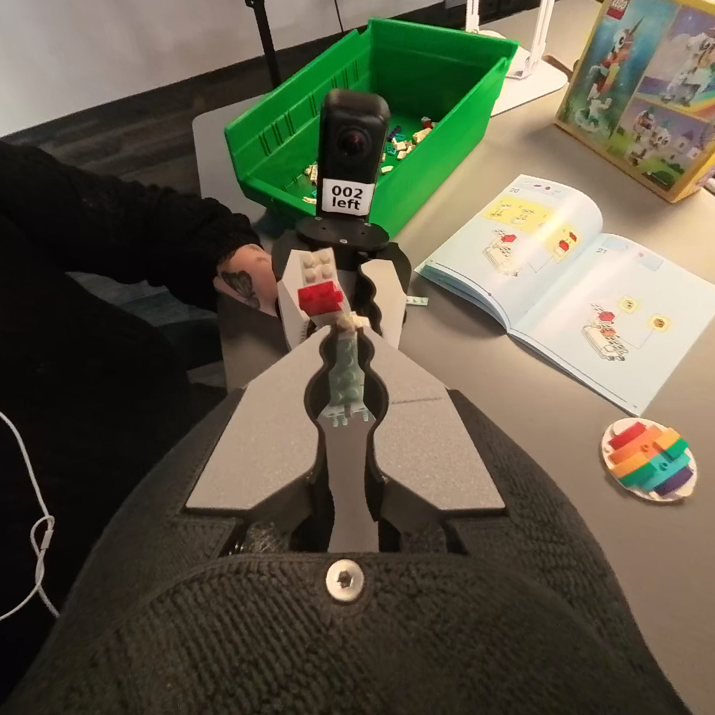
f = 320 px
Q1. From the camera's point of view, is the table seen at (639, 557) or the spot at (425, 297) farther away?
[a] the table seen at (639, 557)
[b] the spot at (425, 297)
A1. b

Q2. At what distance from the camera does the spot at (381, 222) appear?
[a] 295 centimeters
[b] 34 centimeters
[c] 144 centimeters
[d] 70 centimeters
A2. b

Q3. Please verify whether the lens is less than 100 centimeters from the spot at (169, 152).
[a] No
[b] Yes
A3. a

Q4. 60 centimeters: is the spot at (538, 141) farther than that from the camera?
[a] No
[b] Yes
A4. a

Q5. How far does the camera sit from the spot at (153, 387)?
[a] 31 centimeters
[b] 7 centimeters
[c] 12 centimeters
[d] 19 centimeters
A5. a

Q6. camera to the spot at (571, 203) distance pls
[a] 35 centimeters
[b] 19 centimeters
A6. a

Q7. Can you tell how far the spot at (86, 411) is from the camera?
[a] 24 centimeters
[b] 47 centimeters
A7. a

